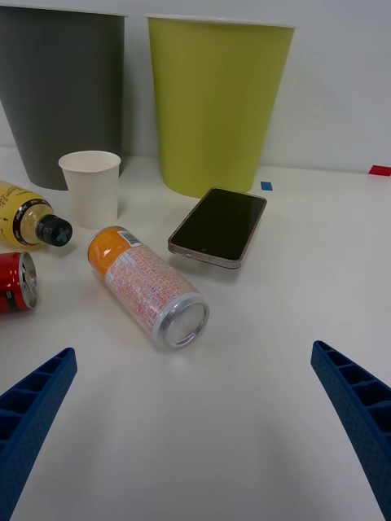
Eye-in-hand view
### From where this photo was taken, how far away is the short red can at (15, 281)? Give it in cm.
26.6 cm

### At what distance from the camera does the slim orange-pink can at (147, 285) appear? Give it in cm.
25.8 cm

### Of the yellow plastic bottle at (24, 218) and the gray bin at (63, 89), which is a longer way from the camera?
the gray bin

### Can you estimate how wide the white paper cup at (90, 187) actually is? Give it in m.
0.059 m

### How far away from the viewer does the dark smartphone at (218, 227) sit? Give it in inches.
14.1 in

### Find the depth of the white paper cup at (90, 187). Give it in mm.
371 mm

